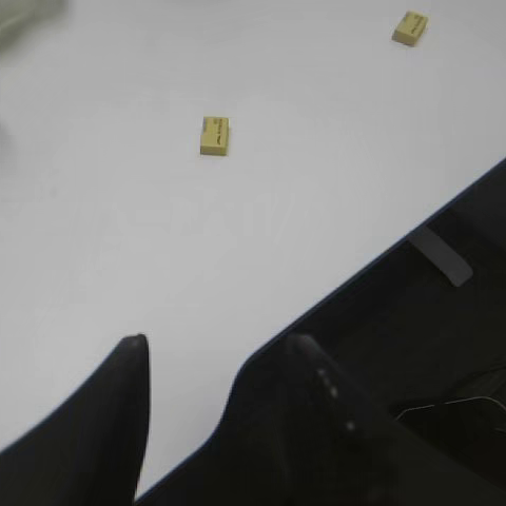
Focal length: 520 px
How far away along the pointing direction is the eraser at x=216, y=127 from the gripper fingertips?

12.8 inches from the fingertips.

